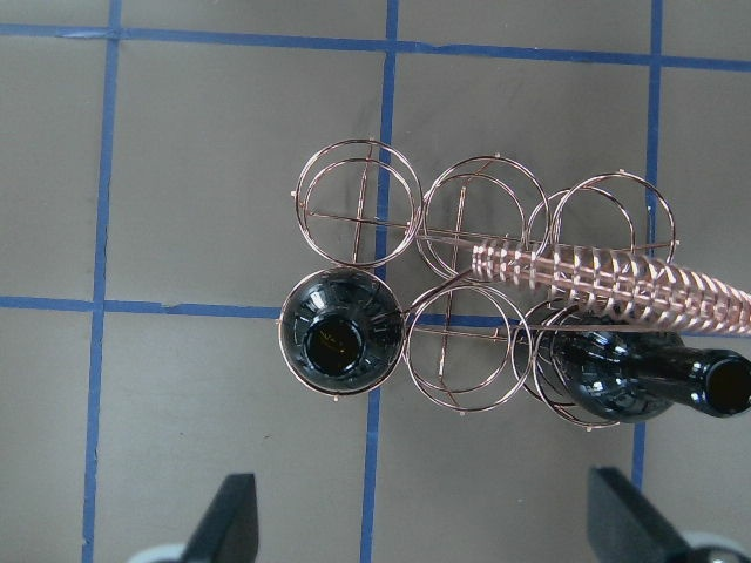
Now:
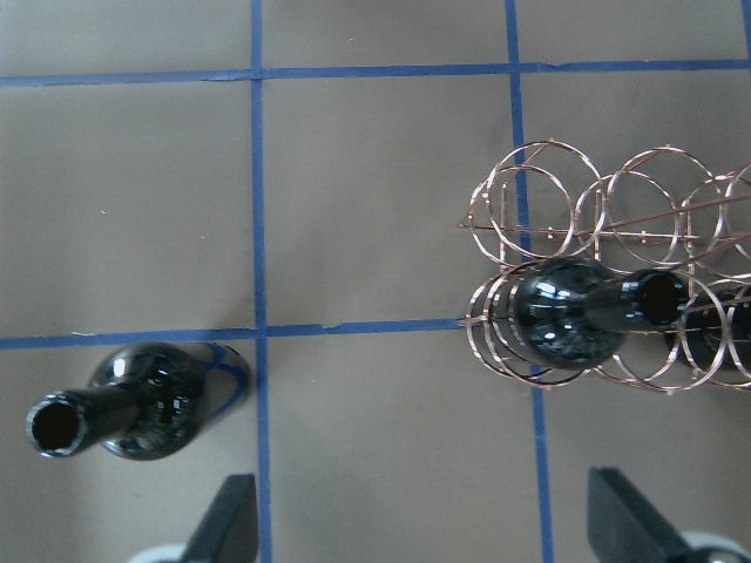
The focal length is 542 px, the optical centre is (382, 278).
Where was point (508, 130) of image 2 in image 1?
[377, 115]
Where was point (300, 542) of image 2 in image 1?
[124, 515]
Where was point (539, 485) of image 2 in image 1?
[367, 482]
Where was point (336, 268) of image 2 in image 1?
[180, 245]
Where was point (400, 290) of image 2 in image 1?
[245, 274]
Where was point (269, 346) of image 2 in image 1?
[105, 321]
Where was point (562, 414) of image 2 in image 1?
[399, 415]
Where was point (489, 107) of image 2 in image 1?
[358, 87]
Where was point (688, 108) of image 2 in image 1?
[574, 105]
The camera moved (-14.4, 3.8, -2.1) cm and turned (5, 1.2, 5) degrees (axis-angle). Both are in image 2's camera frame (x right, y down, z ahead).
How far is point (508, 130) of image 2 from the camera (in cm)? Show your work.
In image 1: (377, 115)
Lens distortion: small
With the camera's turn undone = (377, 115) rotated by (-5, -1.2, -5) degrees = (354, 167)
Disparity in x = 354 - 508 = -154 px
Pixels from centre = 354 - 382 = -28 px
Depth = (focal length * move right - pixels from centre * move ahead) / disparity = (542 * (-14.4) - (-28) * (-2.1)) / (-154) = (-7804.8 - 58.8) / (-154) = -7863.6 / (-154) = 51.1 cm
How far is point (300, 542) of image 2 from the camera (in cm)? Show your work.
In image 1: (124, 515)
Lens distortion: small
With the camera's turn undone = (124, 515) rotated by (-5, -1.2, -5) degrees = (123, 600)
Disparity in x = 123 - 300 = -177 px
Pixels from centre = 123 - 382 = -259 px
Depth = (focal length * move right - pixels from centre * move ahead) / disparity = (542 * (-14.4) - (-259) * (-2.1)) / (-177) = (-7804.8 - 543.9) / (-177) = -8348.7 / (-177) = 47.2 cm
